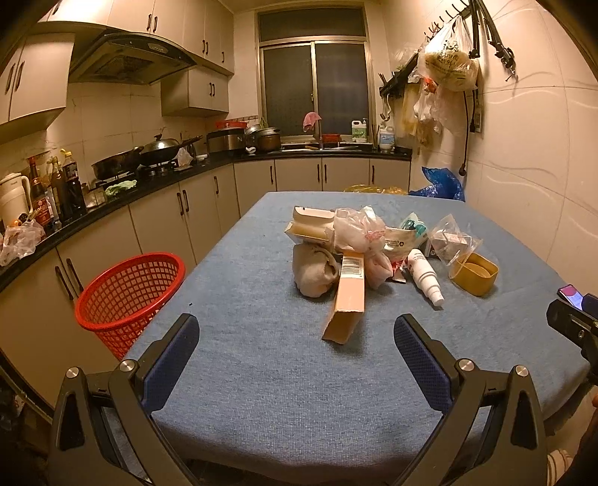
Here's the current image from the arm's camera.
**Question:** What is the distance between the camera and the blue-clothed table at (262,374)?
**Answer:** Roughly 169 mm

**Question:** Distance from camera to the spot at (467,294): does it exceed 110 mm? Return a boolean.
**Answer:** True

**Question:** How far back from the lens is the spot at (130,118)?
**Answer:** Roughly 1073 mm

